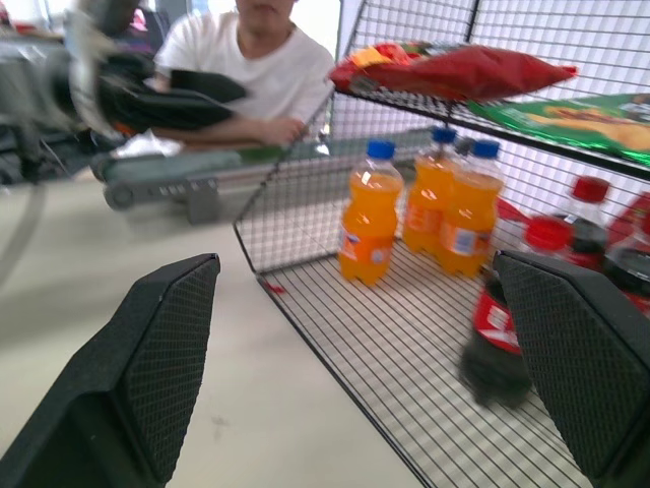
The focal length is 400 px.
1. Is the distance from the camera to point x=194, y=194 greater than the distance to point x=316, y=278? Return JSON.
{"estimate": true}
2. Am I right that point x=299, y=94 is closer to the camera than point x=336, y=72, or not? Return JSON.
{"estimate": false}
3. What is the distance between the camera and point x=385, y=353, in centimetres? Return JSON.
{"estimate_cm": 36.3}
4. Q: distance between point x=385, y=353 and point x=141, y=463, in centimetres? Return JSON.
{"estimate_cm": 31.8}
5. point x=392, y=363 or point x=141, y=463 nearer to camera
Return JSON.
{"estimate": "point x=141, y=463"}
